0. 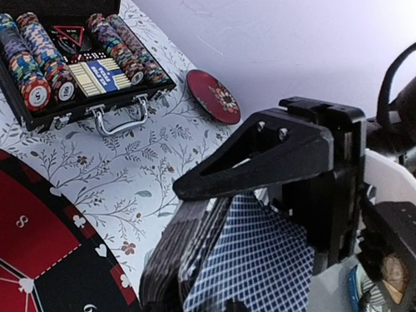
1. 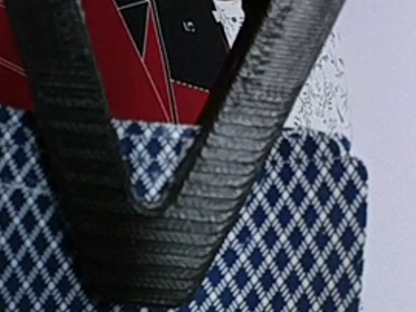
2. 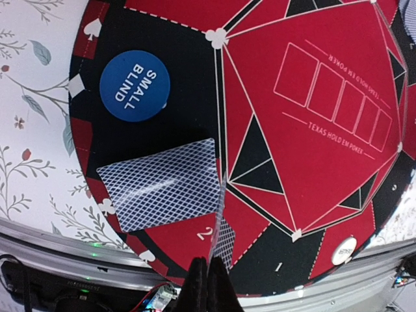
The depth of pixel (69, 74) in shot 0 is 33 cm.
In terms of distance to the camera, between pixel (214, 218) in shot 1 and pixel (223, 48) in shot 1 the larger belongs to pixel (223, 48) in shot 1.
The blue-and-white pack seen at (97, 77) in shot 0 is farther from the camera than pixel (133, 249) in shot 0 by 8 cm.
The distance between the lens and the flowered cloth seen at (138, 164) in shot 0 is 39 cm.
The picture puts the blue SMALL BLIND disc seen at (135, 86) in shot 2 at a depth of 14 cm.
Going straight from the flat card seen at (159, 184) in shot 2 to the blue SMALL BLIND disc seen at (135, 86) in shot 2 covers 7 cm.
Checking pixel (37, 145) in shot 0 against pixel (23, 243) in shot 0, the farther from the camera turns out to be pixel (37, 145) in shot 0.
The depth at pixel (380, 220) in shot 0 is 10 cm.
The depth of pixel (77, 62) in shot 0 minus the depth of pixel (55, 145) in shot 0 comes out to 7 cm.
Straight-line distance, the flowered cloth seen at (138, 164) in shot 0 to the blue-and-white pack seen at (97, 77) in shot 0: 14 cm.
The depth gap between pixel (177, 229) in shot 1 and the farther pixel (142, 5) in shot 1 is 32 cm.
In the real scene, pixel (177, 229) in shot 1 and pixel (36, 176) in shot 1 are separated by 2 cm, point to point.
